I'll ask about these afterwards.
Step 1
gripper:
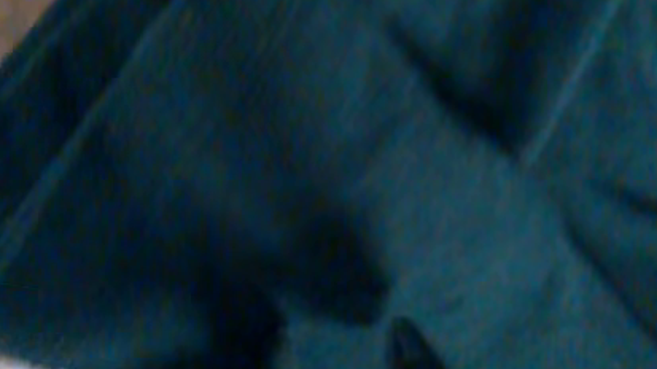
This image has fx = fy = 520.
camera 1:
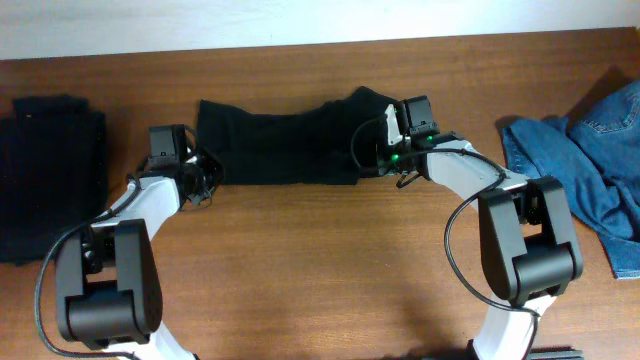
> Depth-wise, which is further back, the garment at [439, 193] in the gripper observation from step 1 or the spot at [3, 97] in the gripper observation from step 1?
The garment at [439, 193] in the gripper observation from step 1.
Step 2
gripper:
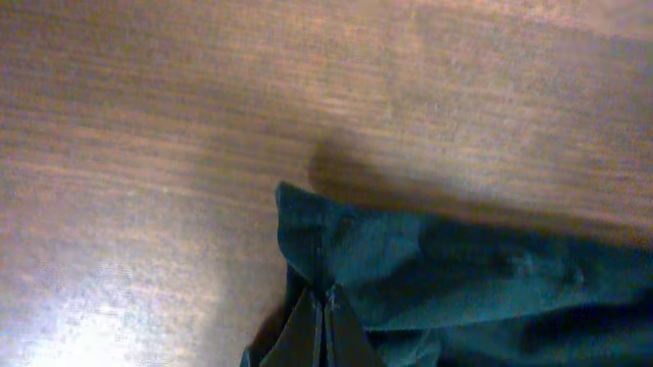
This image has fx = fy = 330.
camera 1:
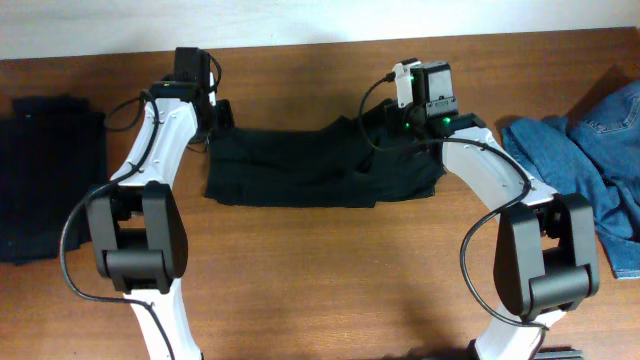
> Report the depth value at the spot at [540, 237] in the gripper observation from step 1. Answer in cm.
13.9 cm.
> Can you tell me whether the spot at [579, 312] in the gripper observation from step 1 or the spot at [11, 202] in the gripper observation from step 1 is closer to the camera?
The spot at [11, 202] in the gripper observation from step 1.
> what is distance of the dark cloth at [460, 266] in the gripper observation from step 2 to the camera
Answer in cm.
16.1 cm.
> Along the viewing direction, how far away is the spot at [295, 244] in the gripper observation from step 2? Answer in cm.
15.4 cm.
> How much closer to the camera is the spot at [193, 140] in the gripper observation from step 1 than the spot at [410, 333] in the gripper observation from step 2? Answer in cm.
7.3 cm.
